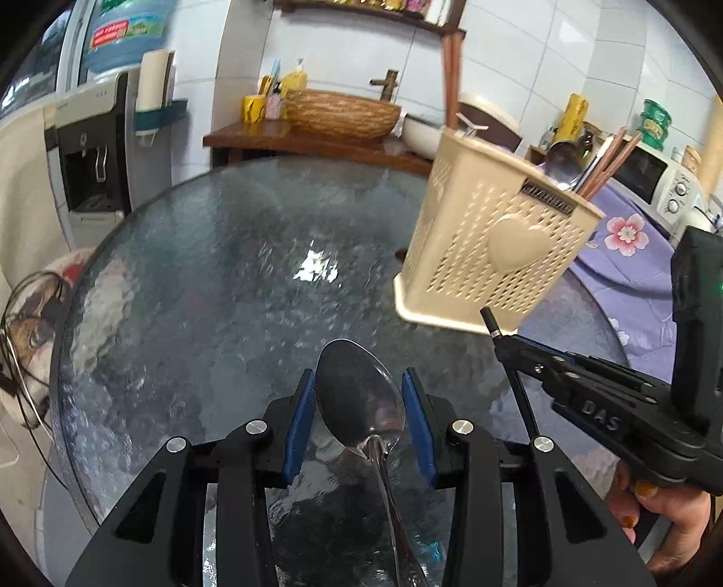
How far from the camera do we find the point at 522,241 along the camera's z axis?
0.576 ft

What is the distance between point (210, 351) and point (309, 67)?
47.05 inches

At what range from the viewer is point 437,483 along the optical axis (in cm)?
6.5

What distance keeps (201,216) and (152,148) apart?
24.36 inches

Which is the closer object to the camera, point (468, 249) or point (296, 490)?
point (296, 490)

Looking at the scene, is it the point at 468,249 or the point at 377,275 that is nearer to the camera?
the point at 468,249

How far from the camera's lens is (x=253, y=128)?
73.3cm

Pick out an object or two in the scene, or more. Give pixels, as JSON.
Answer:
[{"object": "metal spoon", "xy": [362, 402]}, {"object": "glass table", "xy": [204, 294]}]

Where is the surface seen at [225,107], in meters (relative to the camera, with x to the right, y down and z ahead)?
(-0.459, -0.661, 0.675)

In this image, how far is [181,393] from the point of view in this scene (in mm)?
150

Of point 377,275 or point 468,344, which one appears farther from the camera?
point 377,275

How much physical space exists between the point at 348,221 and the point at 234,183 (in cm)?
20.9

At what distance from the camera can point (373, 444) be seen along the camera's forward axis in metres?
0.120

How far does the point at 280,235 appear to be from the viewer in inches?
11.85

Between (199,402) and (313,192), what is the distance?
351 millimetres

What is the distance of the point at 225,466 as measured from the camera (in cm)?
5.8

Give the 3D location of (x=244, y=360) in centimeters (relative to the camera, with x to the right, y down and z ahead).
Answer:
(-8.3, 4.0, 18.2)

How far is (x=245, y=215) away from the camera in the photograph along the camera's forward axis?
1.048 ft
